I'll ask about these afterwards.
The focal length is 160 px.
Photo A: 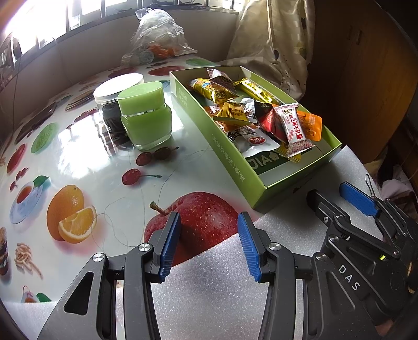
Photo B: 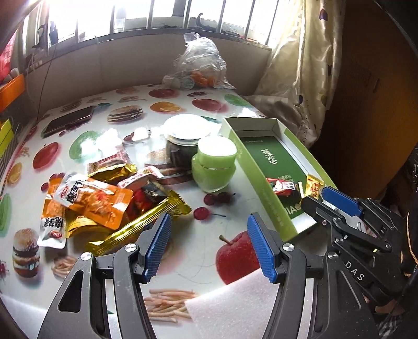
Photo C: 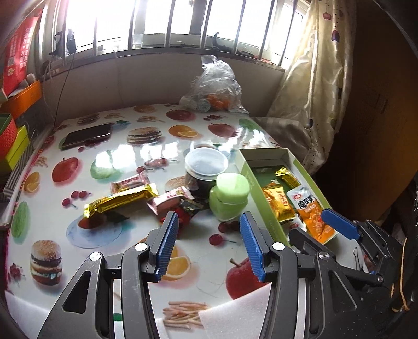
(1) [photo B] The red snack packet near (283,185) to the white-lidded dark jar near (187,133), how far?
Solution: The estimated distance from the white-lidded dark jar near (187,133) to the red snack packet near (283,185) is 16.7 cm.
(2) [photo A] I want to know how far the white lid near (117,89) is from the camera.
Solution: From where the picture was taken, the white lid near (117,89) is about 14.6 cm away.
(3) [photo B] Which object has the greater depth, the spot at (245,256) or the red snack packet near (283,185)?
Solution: Of the spot at (245,256) and the red snack packet near (283,185), the more distant from the viewpoint is the red snack packet near (283,185).
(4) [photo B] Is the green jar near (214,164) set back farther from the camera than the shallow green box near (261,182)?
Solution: no
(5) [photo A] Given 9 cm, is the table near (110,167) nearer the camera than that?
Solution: no
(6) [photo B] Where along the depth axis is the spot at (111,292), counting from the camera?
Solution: The camera depth at the spot at (111,292) is 11.8 cm.
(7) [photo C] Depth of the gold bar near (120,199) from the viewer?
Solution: The camera depth at the gold bar near (120,199) is 22.8 cm.
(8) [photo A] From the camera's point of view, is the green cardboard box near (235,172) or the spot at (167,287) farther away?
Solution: Looking at the spot at (167,287) and the green cardboard box near (235,172), the one further back is the green cardboard box near (235,172).
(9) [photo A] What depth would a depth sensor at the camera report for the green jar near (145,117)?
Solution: The camera is separated from the green jar near (145,117) by 13.8 cm.
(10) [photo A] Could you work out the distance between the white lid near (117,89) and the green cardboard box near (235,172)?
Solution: distance from the white lid near (117,89) to the green cardboard box near (235,172) is roughly 16.3 cm
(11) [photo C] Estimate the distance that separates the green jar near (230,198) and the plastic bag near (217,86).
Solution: distance from the green jar near (230,198) to the plastic bag near (217,86) is roughly 41.2 cm
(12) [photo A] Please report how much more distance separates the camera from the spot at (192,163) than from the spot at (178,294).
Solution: The range offset of the spot at (192,163) beyond the spot at (178,294) is 7.4 cm.
